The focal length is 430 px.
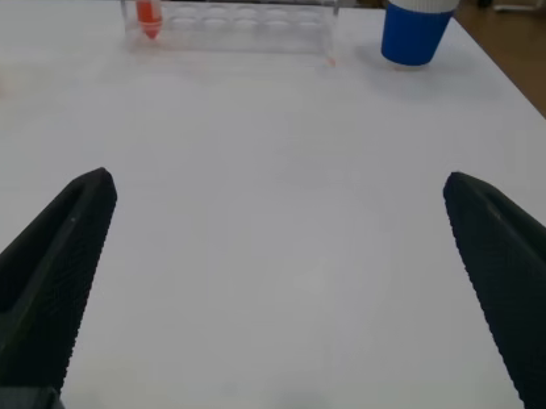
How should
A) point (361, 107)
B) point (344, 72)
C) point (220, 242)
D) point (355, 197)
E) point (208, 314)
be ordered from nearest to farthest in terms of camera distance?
point (208, 314) < point (220, 242) < point (355, 197) < point (361, 107) < point (344, 72)

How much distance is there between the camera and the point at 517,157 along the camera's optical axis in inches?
15.21

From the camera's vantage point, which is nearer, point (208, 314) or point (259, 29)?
point (208, 314)

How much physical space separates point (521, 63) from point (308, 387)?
98.67 inches

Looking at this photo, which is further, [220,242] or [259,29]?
[259,29]

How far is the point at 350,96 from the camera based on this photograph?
1.466 ft

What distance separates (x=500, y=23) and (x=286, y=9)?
268.5 centimetres

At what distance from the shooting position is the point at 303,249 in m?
0.294

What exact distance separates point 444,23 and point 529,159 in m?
0.177

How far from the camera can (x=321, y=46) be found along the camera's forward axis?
51.0 centimetres

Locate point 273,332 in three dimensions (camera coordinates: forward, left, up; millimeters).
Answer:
(248, 0, -74)

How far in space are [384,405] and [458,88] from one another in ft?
1.207

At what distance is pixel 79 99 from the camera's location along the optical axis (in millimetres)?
415

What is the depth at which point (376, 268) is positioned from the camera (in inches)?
11.26

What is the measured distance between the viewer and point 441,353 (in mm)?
247

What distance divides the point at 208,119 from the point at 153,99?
0.067 m

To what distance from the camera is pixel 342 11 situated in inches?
24.60

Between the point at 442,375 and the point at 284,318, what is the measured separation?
9.1 centimetres

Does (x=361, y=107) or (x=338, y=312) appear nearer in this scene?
(x=338, y=312)

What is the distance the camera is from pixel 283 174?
13.78 inches

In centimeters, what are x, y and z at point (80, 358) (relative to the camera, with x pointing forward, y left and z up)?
(22.7, 10.6, -8.5)

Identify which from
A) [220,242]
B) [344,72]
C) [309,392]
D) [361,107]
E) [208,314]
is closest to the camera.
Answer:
[309,392]

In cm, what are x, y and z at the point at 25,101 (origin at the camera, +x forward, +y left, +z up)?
(40.5, 24.4, 10.1)
